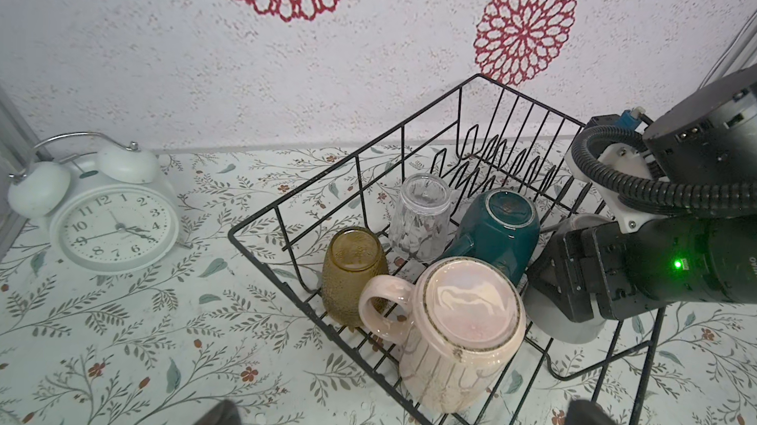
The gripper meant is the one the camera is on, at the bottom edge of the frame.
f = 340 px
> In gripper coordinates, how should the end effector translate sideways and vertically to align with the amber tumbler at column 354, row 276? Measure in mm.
left by 51mm, down by 83mm
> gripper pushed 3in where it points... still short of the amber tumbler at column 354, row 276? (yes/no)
yes
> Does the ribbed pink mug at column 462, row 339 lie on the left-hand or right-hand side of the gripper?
right
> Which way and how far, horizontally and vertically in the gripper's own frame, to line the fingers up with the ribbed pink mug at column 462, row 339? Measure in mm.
right by 33mm, down by 80mm
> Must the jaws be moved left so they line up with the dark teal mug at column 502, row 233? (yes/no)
no
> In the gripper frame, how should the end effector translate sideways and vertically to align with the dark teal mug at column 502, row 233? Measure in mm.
right by 79mm, down by 57mm
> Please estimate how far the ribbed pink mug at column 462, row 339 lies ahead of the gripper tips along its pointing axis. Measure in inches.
approximately 4.3in
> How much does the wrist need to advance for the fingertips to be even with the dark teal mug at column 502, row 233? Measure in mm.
approximately 206mm
